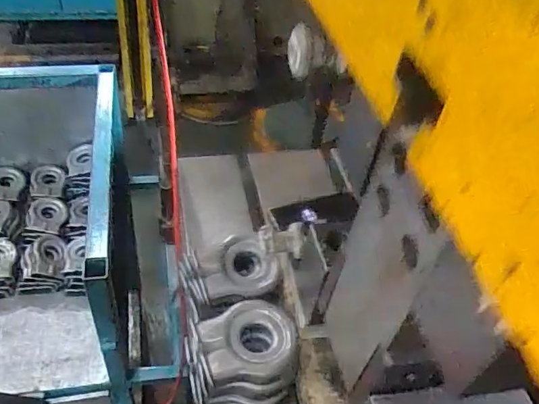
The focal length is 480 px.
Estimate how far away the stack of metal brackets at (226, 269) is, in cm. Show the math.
Edge pixels: (183, 269), (280, 269)
Physical size ≈ 13.5 cm
Apparent size = 280 - 183 = 97 px
Distance = focal length · physical size / apparent size = 480 · 13.5 / 97 = 66.8 cm
